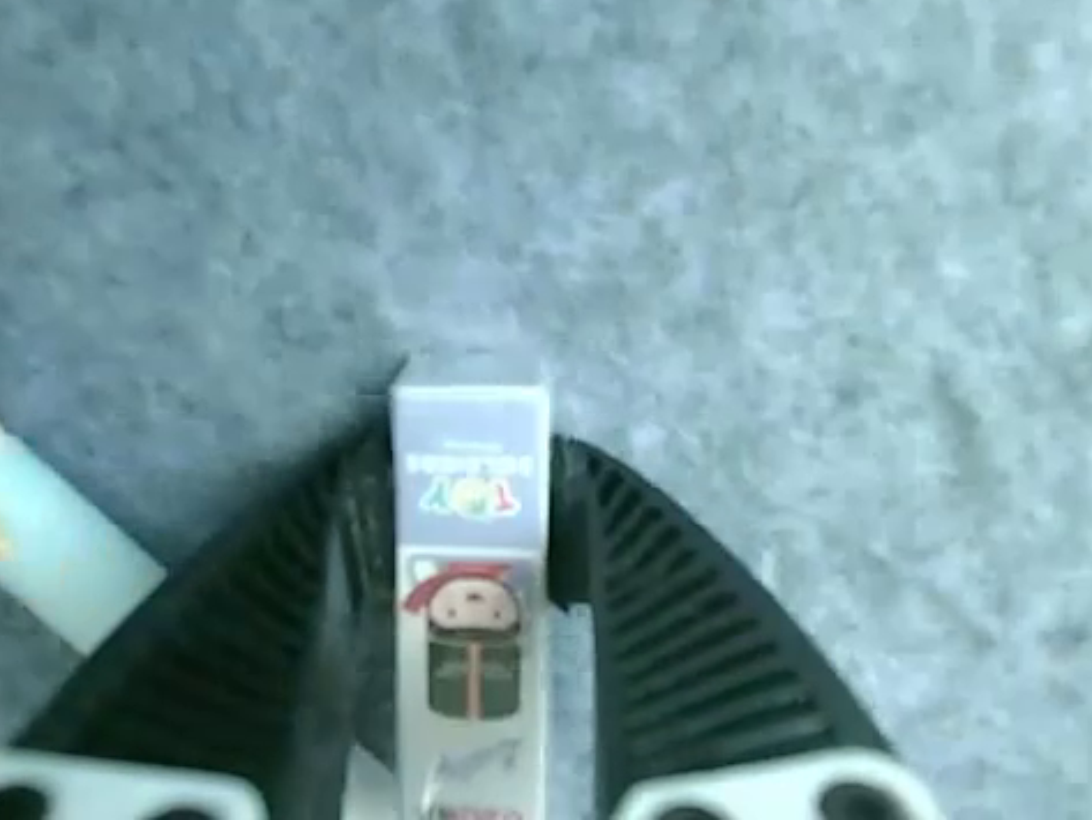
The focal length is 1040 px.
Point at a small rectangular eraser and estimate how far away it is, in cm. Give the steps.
Location: (469, 520)
Opposite edges: (395, 597), (543, 597)
Span in pixels = 543 − 395 = 148 px
True span ≈ 1.6 cm
Distance from the camera = focal length × true span ÷ span in pixels = 1040 × 1.6 ÷ 148 = 11.2 cm
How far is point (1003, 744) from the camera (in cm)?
13.6
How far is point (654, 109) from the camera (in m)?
0.11
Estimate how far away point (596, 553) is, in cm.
10.3
